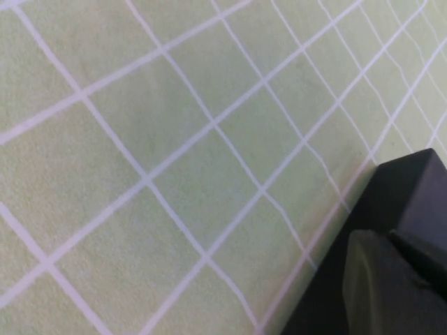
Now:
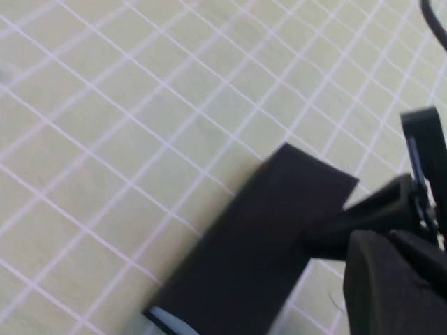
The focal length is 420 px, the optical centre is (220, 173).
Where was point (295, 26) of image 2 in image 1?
[413, 20]
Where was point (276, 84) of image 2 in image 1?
[398, 78]
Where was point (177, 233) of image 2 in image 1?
[294, 244]
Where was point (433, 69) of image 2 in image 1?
out of view
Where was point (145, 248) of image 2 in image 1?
[256, 258]
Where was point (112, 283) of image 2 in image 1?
[212, 305]
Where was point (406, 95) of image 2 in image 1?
out of view
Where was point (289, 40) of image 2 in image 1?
[409, 32]
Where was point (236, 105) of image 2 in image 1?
[362, 87]
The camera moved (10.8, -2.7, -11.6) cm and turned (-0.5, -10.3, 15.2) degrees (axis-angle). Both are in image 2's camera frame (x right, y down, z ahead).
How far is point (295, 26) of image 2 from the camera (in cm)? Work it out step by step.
Match in image 1: (413, 20)
Lens distortion: small
Without the rotation = (413, 20) rotated by (0.5, 10.3, -15.2) degrees = (459, -60)
Shift in x = 459 − 295 = 164 px
Pixels from centre = 459 − 220 = 239 px
Depth = (focal length × move right − pixels from centre × move ahead) ÷ shift = (420 × 10.8 − 239 × (-11.6)) ÷ 164 = (4536 − (-2772.4)) ÷ 164 = 7308.4 ÷ 164 = 44.6 cm
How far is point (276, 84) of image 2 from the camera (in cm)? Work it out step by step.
Match in image 1: (398, 78)
Lens distortion: small
Without the rotation = (398, 78) rotated by (0.5, 10.3, -15.2) degrees = (459, 7)
Shift in x = 459 − 276 = 183 px
Pixels from centre = 459 − 220 = 239 px
Depth = (focal length × move right − pixels from centre × move ahead) ÷ shift = (420 × 10.8 − 239 × (-11.6)) ÷ 183 = (4536 − (-2772.4)) ÷ 183 = 7308.4 ÷ 183 = 39.9 cm
